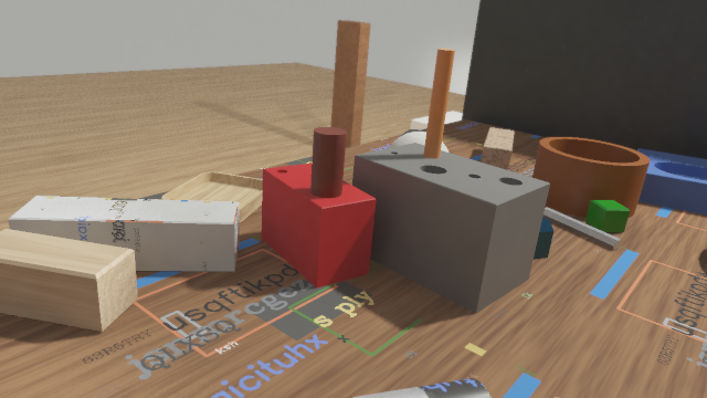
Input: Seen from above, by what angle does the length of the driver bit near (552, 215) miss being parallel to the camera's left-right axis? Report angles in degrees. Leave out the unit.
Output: 58
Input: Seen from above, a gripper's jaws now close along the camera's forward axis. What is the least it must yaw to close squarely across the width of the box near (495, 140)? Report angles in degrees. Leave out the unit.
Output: 73
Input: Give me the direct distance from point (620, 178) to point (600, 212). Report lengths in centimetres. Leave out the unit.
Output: 4.1
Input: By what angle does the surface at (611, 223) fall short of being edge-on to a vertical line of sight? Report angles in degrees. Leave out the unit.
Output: 0
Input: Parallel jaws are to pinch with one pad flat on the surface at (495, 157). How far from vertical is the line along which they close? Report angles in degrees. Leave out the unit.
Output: 90
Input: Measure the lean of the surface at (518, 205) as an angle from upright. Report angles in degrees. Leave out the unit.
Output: 0
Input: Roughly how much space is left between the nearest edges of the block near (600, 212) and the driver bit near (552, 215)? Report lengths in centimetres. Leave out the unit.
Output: 1.1
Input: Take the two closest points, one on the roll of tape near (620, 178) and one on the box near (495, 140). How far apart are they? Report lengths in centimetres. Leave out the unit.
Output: 3.1
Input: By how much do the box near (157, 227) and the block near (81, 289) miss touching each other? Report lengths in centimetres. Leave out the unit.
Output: 1.0
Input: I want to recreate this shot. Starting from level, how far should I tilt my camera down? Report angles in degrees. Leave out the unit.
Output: 21
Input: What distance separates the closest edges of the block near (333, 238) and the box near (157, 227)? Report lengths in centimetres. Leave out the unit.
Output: 1.8
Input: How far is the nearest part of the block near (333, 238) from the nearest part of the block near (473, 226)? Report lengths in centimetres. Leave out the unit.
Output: 0.9
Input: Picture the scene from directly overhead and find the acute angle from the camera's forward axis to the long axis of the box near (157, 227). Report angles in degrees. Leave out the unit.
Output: 81
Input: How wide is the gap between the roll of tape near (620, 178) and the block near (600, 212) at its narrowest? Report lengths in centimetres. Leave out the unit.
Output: 0.7
